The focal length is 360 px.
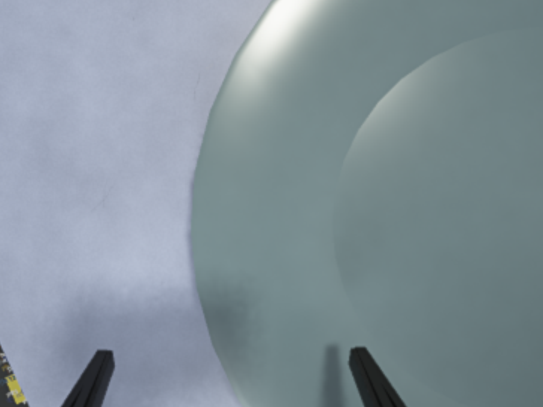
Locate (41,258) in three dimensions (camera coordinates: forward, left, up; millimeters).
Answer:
(148, 103, -24)

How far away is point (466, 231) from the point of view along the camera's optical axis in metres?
0.15

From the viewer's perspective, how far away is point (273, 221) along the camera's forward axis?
0.14 meters

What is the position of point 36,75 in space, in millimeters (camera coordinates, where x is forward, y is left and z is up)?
(140, 103, 56)

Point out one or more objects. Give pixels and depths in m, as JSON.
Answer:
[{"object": "plate", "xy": [479, 197], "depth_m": 0.149}]

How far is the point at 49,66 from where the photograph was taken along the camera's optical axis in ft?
0.46

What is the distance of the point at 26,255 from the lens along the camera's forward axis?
14.8cm

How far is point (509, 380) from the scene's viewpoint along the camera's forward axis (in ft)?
0.51

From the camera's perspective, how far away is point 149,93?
0.14m

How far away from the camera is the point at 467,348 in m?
0.15

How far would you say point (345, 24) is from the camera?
132mm
